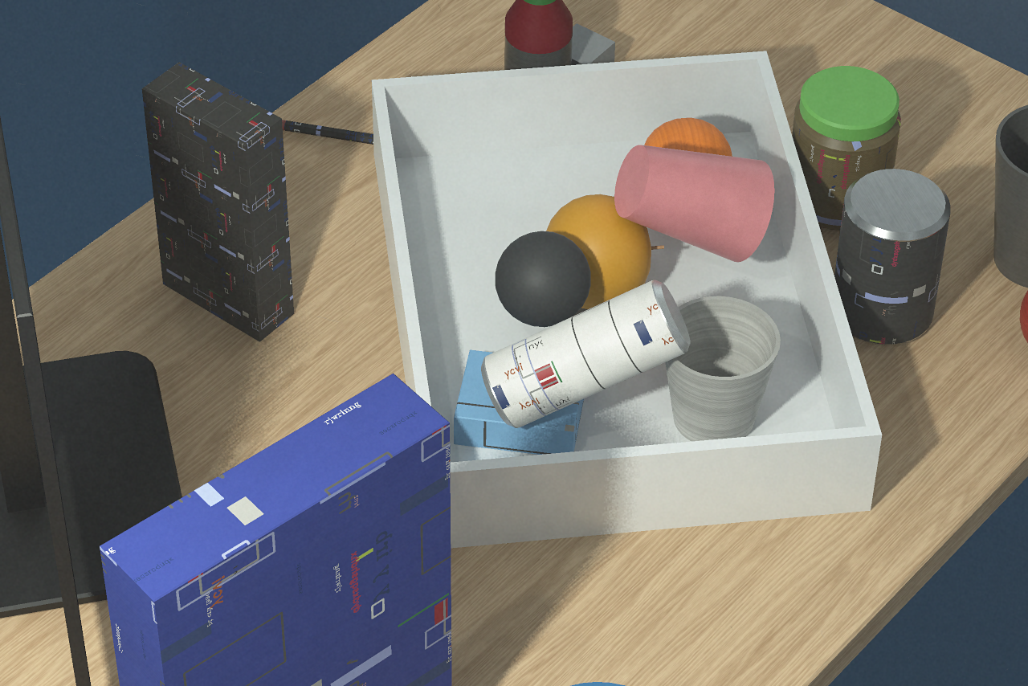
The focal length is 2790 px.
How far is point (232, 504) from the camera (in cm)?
148.9
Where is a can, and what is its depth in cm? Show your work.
Position in the image: (891, 255)
Edge pixels: (879, 343), (901, 170)
Span in the image = sqrt((901 - 879)**2 + (343 - 170)**2) = 174 px
Actual span ~ 12.5 cm
Distance = focal length * actual span / span in the image = 2790 * 12.5 / 174 = 200.4 cm
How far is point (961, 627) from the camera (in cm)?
297.0
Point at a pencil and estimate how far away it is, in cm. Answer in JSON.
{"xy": [328, 132], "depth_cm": 214.2}
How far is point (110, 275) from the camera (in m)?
2.037
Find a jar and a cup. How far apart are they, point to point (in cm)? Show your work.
Jar: pixel (844, 134), depth ~ 201.0 cm
Cup: pixel (721, 368), depth ~ 194.2 cm
Offset across the image ~ 19.2 cm
Depth offset = 201.0 - 194.2 = 6.8 cm
Distance = sqrt(offset across the image**2 + depth offset**2) = sqrt(19.2**2 + 6.8**2) = 20.4 cm
